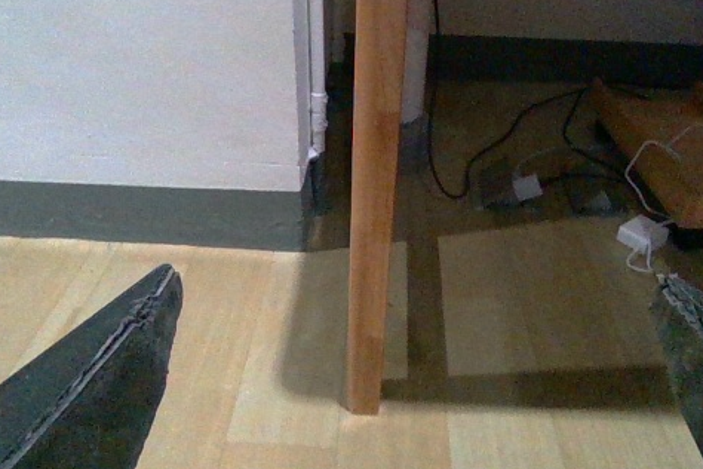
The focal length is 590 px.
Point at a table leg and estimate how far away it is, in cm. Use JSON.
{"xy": [384, 98], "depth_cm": 45.7}
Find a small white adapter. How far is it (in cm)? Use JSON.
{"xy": [642, 233], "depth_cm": 98.6}
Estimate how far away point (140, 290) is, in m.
0.090
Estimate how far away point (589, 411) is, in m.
0.687
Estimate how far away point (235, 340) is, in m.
0.774
